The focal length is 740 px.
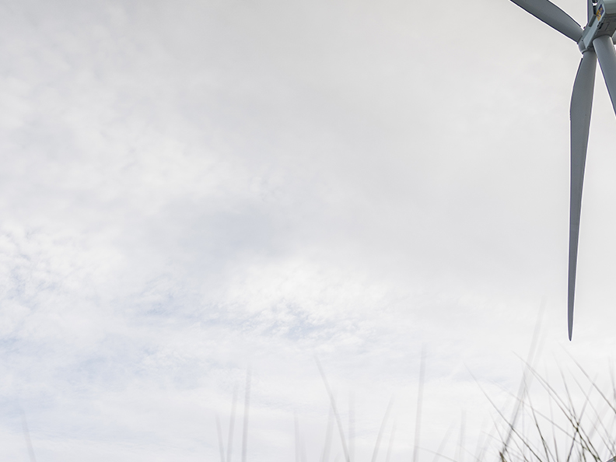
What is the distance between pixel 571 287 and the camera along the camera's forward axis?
1745 cm

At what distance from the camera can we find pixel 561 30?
1778 cm

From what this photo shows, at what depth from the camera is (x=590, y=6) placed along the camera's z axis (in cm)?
1650

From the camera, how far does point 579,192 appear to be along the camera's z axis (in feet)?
53.3
